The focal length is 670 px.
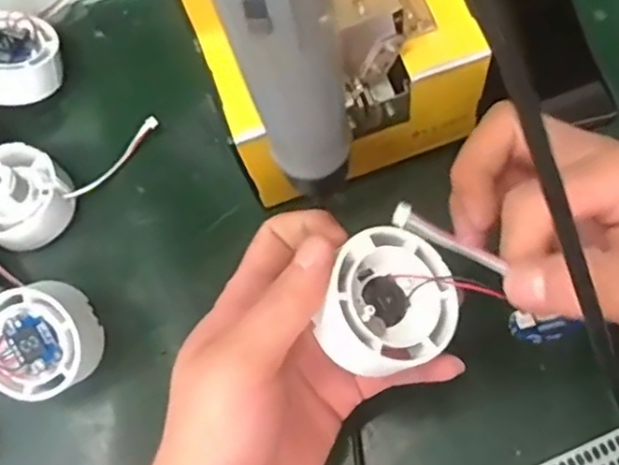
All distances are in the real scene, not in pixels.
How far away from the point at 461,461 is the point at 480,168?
0.471 feet

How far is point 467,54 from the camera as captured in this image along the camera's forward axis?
0.299m

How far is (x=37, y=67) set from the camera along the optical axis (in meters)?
0.393

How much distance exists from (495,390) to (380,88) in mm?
153

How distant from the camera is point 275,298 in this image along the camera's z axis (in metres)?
0.238

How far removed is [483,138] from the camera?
256 mm

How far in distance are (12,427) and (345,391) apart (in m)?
0.178

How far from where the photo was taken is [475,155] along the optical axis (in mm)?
255

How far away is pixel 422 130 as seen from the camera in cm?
34.1

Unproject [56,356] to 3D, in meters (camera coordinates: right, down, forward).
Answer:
(-0.121, 0.061, 0.328)

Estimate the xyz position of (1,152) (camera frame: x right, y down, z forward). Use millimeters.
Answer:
(-170, -43, 386)

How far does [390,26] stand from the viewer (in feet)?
0.962

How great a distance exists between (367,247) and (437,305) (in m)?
0.036

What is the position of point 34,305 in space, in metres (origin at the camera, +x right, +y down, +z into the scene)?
(-0.130, 0.036, 0.326)

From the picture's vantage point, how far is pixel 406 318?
0.850 ft

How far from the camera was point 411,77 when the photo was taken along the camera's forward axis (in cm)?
30.0
